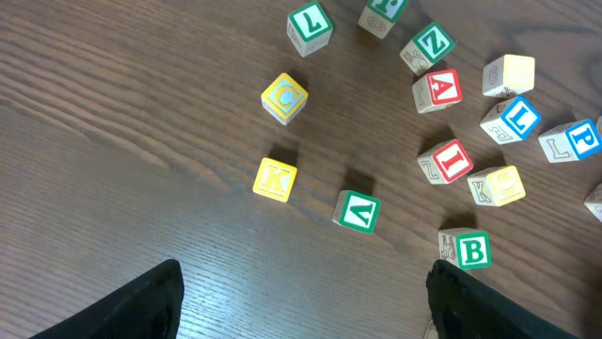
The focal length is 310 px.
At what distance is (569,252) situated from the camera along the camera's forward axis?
0.301m

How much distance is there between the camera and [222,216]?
0.905ft

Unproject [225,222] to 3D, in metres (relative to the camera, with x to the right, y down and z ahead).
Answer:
(-0.071, 0.048, 0.276)

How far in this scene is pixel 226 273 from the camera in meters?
0.273

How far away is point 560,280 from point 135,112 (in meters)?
0.436

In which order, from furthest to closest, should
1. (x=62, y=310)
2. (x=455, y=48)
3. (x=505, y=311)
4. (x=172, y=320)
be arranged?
(x=455, y=48) > (x=62, y=310) > (x=172, y=320) > (x=505, y=311)

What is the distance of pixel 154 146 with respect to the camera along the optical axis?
0.901ft

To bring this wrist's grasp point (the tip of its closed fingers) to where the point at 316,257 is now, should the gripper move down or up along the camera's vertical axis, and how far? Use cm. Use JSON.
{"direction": "down", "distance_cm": 4.7}

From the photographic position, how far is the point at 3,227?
0.260 metres

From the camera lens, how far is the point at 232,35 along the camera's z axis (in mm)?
287

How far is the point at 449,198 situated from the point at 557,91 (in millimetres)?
162

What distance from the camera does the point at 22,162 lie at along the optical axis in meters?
0.264

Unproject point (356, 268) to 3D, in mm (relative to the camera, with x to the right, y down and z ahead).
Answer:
(50, 92, 283)

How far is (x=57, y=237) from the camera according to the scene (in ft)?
0.863

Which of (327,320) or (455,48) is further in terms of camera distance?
(455,48)

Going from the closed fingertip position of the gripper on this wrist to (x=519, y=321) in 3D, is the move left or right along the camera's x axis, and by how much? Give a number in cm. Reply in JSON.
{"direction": "right", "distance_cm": 4.3}

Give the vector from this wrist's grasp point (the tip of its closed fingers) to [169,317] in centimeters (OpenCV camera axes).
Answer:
(-3.9, 1.0, -0.5)

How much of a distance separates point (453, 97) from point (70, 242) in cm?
36.0

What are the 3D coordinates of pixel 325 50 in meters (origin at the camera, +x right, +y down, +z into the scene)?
(0.022, -0.115, 0.293)

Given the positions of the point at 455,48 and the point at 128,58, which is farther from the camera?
the point at 455,48

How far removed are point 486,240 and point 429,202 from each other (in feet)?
0.186

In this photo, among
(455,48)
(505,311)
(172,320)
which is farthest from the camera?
(455,48)

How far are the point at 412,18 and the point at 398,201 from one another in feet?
0.601

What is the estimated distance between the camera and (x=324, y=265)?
0.281m

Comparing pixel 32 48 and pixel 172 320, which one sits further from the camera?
pixel 32 48

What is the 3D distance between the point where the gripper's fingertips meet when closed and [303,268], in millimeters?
192

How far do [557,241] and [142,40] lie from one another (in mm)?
444
